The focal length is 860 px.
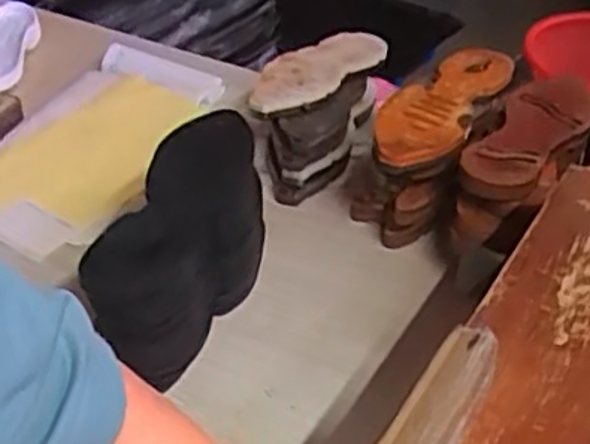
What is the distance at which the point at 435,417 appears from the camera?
53.0cm

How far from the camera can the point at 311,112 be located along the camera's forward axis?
3.603 feet

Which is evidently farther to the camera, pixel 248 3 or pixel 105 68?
pixel 248 3

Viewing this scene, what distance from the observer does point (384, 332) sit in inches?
34.28

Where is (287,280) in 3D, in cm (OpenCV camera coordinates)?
(-0.8, 6.5, 95.3)

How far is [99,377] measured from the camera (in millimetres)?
359

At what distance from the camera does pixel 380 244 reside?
3.400ft

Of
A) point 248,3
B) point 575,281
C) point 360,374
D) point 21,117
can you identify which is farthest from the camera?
point 248,3

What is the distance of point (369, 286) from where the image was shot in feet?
3.116

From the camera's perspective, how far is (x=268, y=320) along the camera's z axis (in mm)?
906

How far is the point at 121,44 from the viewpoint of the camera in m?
1.369

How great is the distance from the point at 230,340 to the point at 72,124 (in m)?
0.555

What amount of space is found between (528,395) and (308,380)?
310 mm

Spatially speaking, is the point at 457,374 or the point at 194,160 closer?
the point at 457,374

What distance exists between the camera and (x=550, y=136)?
0.950 m

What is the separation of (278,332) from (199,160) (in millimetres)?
196

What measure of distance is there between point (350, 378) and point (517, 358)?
0.877 feet

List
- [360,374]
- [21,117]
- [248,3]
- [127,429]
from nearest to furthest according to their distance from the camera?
[127,429] → [360,374] → [21,117] → [248,3]

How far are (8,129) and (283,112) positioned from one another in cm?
40.3

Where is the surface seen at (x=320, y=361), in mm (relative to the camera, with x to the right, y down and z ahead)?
(26, 140, 862)

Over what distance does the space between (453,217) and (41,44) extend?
0.802 m

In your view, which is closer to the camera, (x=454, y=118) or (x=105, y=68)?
(x=454, y=118)

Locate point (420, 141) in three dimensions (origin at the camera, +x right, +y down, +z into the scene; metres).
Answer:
(0.142, -0.091, 0.970)
